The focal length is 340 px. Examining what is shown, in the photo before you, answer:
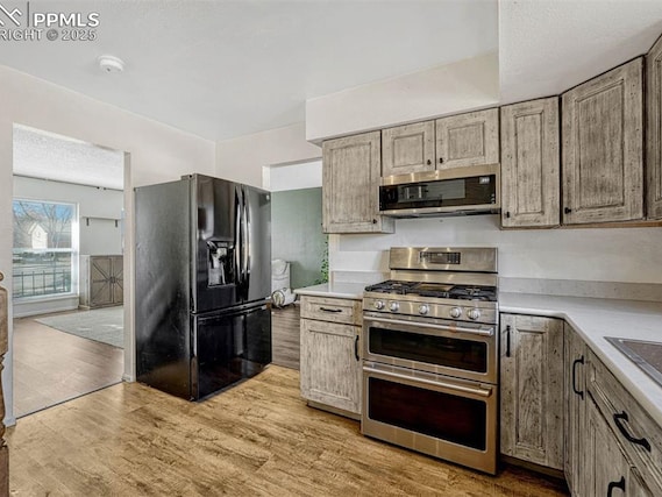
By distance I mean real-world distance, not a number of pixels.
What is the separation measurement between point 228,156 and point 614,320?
3.74 m

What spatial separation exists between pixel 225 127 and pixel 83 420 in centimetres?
287

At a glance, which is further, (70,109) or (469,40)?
(70,109)

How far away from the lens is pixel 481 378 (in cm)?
191

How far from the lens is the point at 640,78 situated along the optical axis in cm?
169

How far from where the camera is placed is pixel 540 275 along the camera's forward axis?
236cm

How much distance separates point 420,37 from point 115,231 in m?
7.54

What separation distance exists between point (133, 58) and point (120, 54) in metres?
0.08

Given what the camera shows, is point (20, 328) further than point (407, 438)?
Yes

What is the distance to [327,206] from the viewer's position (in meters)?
2.85

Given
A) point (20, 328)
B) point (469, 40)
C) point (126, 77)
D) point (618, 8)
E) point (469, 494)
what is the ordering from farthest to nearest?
point (20, 328)
point (126, 77)
point (469, 40)
point (469, 494)
point (618, 8)

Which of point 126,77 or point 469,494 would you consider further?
point 126,77

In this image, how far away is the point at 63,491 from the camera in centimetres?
173

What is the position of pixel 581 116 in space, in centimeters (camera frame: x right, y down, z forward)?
(145, -76, 196)

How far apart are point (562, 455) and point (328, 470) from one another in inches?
49.4

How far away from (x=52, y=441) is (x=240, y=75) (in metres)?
2.82

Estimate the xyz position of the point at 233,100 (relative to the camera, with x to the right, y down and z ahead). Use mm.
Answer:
(-855, -1288, 2910)

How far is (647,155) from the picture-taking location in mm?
1673

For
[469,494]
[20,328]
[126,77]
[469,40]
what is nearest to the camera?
[469,494]

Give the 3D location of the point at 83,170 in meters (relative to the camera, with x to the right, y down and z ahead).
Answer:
(-4.12, -1.29, 5.50)

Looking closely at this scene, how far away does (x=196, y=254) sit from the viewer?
8.88 feet

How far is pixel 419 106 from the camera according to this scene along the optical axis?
242 cm

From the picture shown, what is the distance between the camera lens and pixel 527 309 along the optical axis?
1.86m
